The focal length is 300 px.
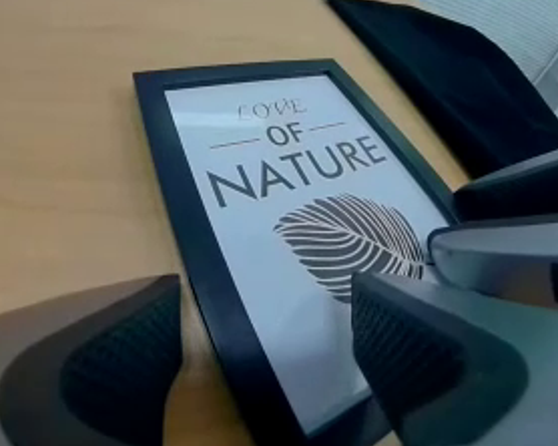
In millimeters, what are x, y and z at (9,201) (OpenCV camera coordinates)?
(-124, -2, 114)

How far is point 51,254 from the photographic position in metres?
0.11

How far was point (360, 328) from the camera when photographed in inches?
4.05

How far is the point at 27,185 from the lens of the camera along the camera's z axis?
0.12 m

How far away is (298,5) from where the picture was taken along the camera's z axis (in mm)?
289

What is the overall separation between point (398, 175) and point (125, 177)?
150 millimetres

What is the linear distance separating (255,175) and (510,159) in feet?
0.70

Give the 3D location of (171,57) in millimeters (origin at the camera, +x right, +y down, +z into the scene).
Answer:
(-80, -117, 189)

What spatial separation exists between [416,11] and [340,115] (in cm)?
31.9

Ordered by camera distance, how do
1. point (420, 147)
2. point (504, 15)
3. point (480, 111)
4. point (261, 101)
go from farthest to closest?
point (504, 15)
point (480, 111)
point (420, 147)
point (261, 101)

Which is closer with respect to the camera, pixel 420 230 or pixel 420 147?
pixel 420 230

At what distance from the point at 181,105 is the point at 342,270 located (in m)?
0.12

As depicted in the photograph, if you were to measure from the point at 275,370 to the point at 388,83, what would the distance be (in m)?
0.24

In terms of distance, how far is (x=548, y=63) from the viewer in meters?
1.25

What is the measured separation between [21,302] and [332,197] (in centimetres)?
14.5

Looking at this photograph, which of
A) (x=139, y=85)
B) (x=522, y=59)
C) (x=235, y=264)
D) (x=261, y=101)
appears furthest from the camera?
(x=522, y=59)

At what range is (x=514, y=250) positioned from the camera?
0.10 metres

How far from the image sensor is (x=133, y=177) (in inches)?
5.45

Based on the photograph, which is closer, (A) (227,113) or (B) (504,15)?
(A) (227,113)

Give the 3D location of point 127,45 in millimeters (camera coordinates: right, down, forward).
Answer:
(-116, -127, 183)

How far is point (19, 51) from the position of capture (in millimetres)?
153

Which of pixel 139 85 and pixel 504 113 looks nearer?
pixel 139 85

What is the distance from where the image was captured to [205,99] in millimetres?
165
